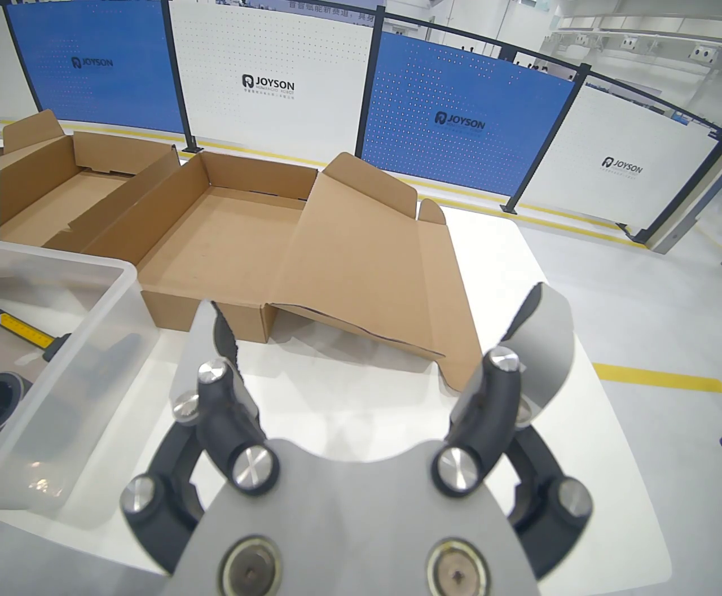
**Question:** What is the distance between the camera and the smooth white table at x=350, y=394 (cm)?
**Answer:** ~28.4 centimeters

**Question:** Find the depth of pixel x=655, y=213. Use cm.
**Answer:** ~226.0 centimeters

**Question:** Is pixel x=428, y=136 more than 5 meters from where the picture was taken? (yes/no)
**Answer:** no

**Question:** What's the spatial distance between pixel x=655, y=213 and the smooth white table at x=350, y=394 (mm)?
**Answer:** ~3429 millimeters

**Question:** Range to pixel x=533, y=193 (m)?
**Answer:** ~2.321 meters

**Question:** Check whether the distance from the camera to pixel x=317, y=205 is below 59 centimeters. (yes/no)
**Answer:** yes

